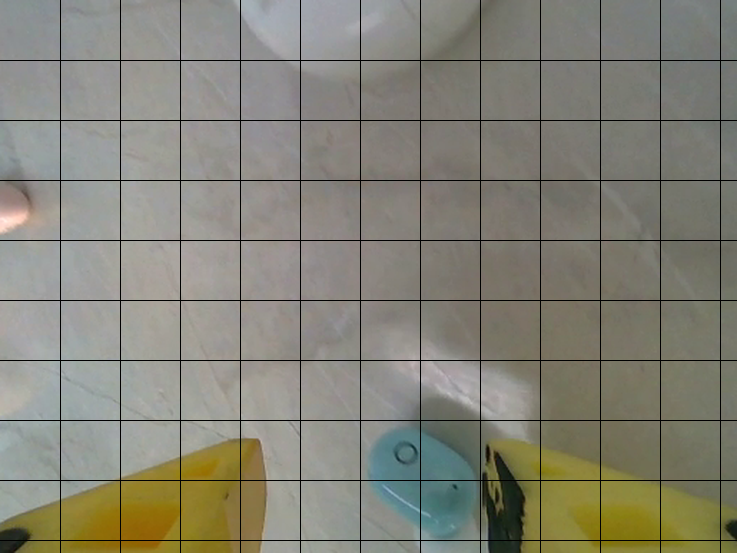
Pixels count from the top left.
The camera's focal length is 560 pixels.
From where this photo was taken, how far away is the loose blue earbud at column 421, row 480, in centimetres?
About 10.1 cm.

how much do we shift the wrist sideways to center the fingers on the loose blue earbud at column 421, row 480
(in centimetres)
Right by 0.9 cm.

